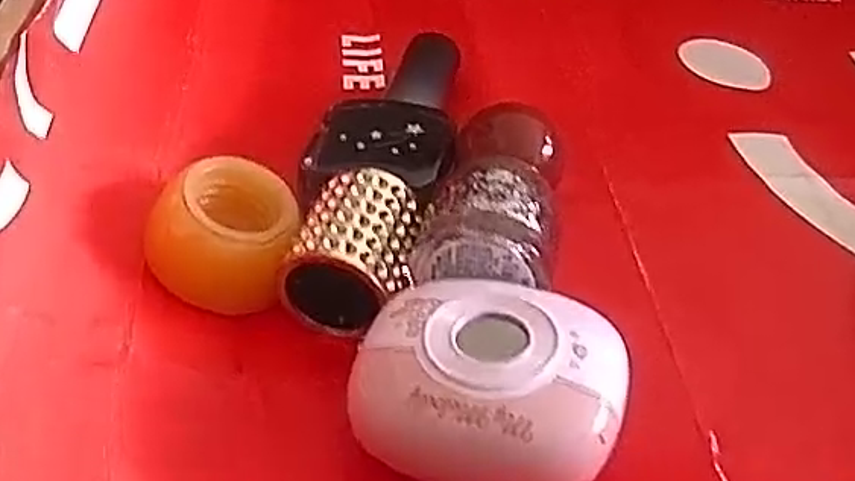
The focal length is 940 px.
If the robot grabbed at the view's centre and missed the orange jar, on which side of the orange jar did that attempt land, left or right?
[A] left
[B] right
B
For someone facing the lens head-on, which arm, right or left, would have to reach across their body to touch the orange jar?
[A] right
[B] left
B
